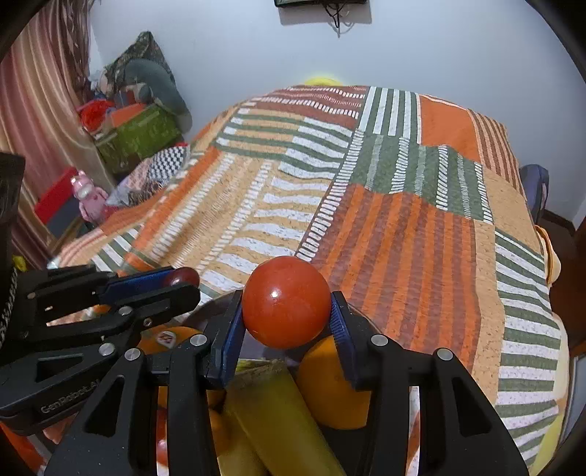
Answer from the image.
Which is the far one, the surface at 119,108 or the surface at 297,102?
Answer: Checking the surface at 119,108 against the surface at 297,102, the farther from the camera turns out to be the surface at 119,108.
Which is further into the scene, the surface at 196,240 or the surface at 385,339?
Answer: Between the surface at 196,240 and the surface at 385,339, the greater distance from the camera belongs to the surface at 196,240.
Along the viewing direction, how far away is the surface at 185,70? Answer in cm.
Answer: The camera sees the surface at 185,70 at a depth of 96.8 centimeters.
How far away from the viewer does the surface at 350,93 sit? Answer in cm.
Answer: The distance between the camera and the surface at 350,93 comes out to 34.8 centimeters.
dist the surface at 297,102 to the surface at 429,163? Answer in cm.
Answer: Between the surface at 297,102 and the surface at 429,163, the distance is 23.5 centimeters.
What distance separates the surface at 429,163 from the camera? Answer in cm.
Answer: Relative to the camera, the surface at 429,163 sits at a depth of 24.9 centimeters.
